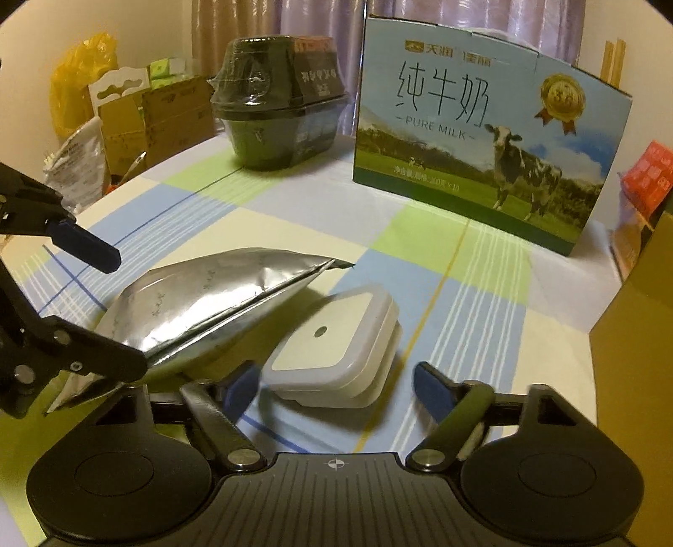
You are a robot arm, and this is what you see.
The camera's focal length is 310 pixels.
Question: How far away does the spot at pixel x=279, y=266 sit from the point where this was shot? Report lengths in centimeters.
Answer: Depth: 16.3 centimeters.

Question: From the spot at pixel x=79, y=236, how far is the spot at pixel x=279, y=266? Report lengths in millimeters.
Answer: That's roughly 131 millimeters.

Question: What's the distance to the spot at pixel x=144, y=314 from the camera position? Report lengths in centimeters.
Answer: It's 14.0 centimeters away.

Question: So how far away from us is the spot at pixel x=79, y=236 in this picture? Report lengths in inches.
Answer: It's about 5.7 inches away.

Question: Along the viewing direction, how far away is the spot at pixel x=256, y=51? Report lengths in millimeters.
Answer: Around 258 millimeters.

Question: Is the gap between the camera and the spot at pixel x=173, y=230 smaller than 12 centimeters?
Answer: No

